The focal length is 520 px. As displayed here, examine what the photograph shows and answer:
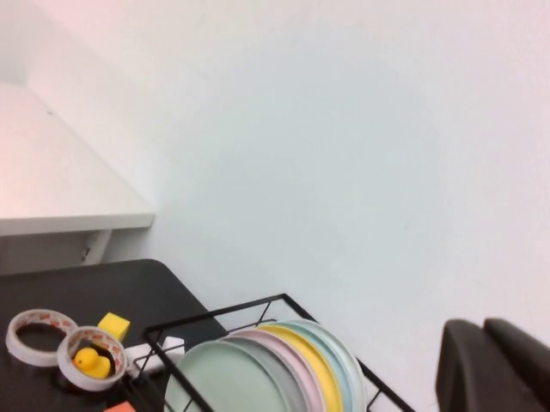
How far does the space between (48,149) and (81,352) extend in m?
0.579

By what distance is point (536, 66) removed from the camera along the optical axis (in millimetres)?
607

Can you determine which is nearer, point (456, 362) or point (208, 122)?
point (456, 362)

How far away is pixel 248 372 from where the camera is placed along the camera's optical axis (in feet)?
2.029

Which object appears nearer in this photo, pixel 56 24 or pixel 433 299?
pixel 433 299

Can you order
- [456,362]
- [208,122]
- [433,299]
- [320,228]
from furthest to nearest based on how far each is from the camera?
[208,122]
[320,228]
[433,299]
[456,362]

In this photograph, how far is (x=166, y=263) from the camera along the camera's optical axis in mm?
1061

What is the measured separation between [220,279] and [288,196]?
225mm

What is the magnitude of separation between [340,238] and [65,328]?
0.415 metres

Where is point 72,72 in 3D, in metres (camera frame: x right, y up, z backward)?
(-0.466, 0.339, -1.222)

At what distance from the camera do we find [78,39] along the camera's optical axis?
3.939 ft

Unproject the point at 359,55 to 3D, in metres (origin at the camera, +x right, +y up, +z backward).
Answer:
(0.124, 0.233, -0.750)

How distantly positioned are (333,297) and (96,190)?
530 mm

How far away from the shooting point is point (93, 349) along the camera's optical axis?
675 millimetres

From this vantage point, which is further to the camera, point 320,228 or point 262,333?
point 320,228

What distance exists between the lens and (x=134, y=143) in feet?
3.593

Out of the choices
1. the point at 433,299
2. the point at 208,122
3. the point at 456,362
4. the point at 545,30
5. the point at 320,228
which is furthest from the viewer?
the point at 208,122

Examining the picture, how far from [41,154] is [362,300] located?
718 millimetres

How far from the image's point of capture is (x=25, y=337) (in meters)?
0.696

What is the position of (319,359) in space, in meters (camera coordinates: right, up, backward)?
(0.053, -0.162, -0.598)

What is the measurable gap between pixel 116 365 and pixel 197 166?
1.370ft

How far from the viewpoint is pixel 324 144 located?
800 mm

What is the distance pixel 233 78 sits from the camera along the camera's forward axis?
910 mm
